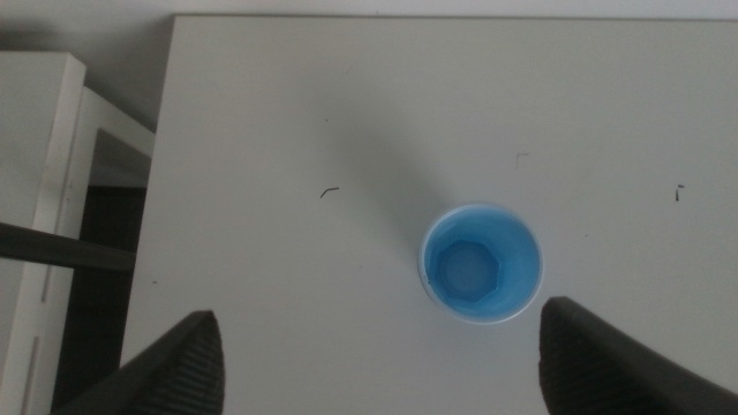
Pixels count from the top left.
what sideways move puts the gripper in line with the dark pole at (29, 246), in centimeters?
left by 19 centimeters
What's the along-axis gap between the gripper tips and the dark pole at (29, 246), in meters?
~0.16 meters
